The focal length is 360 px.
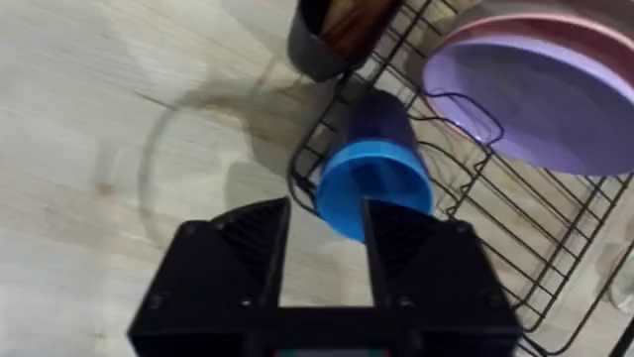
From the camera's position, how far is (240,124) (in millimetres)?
326

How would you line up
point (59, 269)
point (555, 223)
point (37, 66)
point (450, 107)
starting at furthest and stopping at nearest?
point (555, 223) → point (450, 107) → point (59, 269) → point (37, 66)

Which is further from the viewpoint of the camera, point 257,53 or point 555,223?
point 555,223

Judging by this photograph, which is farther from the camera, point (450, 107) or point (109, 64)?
point (450, 107)

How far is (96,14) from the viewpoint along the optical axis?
0.284 metres

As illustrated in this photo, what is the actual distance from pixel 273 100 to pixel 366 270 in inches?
7.80

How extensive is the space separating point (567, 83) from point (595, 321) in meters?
0.405

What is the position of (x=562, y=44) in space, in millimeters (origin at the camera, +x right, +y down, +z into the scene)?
(147, -79, 220)

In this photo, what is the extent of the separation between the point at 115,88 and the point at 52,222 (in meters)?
0.121

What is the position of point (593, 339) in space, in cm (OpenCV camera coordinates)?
(37.5, 22.9, 49.8)

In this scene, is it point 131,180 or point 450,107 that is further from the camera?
point 450,107

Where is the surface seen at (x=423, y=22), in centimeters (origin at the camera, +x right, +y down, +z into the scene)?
(10.2, -15.0, 36.0)

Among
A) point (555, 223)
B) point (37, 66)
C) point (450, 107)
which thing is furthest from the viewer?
point (555, 223)

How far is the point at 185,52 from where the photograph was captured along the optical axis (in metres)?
0.305

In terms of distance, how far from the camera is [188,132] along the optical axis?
1.032ft

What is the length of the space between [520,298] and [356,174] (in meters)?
0.328

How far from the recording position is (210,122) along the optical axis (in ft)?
1.045

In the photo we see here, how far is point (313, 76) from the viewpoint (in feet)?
0.956

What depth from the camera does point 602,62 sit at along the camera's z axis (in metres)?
0.217

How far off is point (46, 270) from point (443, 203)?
1.234ft

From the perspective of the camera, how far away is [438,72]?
12.68 inches

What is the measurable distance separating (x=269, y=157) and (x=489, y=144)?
8.85 inches

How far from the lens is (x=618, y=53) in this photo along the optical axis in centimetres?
22.2
